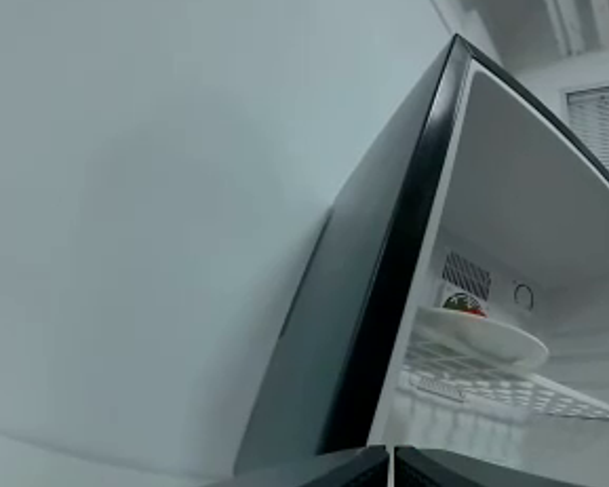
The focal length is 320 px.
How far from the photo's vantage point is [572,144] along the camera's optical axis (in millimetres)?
253

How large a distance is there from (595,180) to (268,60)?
0.520 m

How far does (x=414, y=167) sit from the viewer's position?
0.183 metres

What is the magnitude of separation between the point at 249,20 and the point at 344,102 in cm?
22.8

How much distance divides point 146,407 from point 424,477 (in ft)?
1.246

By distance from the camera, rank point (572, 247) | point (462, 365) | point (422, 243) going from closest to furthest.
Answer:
point (422, 243), point (462, 365), point (572, 247)

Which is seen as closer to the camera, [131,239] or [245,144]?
[131,239]

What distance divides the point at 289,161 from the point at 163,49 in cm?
24.8

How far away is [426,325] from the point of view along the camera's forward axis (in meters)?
0.191

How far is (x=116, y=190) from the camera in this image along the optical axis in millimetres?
378

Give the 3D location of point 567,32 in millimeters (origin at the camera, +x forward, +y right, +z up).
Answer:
(1116, 1203, 1122)

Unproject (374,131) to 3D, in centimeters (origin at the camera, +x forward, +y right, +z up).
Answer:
(64.8, 13.7, 23.6)

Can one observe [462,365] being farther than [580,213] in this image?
No

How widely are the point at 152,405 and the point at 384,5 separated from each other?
100.7 cm

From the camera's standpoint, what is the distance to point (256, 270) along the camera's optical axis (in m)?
0.463

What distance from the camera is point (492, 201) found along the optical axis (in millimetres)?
354

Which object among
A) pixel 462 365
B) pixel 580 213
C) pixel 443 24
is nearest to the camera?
pixel 462 365

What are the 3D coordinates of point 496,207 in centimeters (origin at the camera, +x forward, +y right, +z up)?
(35.9, 24.0, 5.3)

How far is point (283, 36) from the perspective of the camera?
55.5cm

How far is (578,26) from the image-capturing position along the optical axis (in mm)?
1064

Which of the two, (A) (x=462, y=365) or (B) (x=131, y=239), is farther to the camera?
(B) (x=131, y=239)

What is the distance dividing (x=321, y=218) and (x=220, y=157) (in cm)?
18.5

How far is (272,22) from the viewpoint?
1.783 ft
